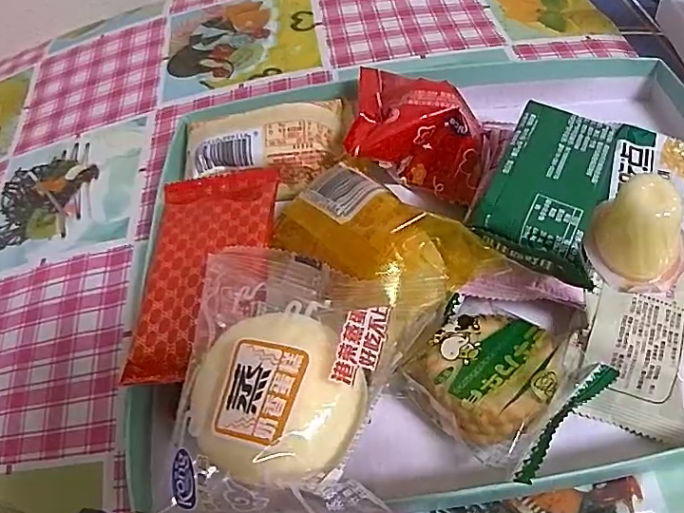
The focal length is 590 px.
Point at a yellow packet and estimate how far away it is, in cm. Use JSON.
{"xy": [371, 231], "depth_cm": 20.8}
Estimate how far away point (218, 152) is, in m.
0.278
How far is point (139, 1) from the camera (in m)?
0.443
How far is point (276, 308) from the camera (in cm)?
18.3
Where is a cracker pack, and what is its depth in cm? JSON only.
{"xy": [485, 373], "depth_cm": 20.8}
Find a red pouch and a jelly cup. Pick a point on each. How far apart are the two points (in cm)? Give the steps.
Red pouch: at (419, 131), depth ≈ 25.6 cm
Jelly cup: at (637, 231), depth ≈ 20.5 cm
Offset in the image plane ≈ 9.7 cm
Depth offset = 25.6 - 20.5 = 5.1 cm
Straight-line distance = √(offset in the image plane² + depth offset²) = √(9.7² + 5.1²) = 11.0 cm
